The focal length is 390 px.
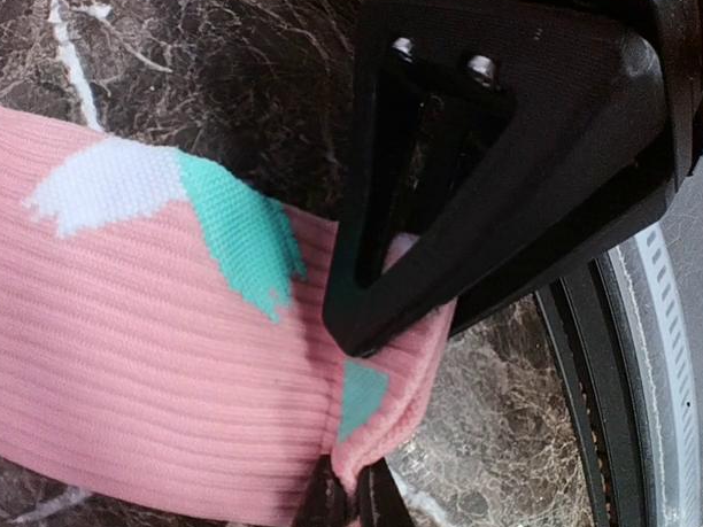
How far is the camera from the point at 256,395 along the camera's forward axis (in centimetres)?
8.6

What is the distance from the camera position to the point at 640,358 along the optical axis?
0.518ft

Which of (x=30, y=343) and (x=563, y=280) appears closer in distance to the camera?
(x=30, y=343)

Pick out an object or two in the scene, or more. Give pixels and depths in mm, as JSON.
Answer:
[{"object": "pink sock", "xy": [136, 328], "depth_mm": 74}]

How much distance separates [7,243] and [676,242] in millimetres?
308

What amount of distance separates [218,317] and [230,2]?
3.97 inches

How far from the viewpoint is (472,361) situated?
120 millimetres

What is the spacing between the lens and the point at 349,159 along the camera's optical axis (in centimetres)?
8.2

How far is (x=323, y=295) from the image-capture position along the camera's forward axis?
96 mm

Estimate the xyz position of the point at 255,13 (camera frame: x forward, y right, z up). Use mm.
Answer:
(108, -31, 82)

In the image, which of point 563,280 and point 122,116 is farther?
point 563,280

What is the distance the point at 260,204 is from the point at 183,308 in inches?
1.13

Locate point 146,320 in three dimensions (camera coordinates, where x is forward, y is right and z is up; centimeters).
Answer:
(7.5, -4.3, -1.2)

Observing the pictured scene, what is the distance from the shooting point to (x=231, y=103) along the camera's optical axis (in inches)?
4.00

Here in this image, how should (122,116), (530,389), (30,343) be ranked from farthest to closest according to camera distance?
(530,389) > (122,116) > (30,343)

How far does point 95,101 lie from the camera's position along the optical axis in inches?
3.41

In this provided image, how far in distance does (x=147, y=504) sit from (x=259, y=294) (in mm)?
59

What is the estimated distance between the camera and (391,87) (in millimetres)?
76
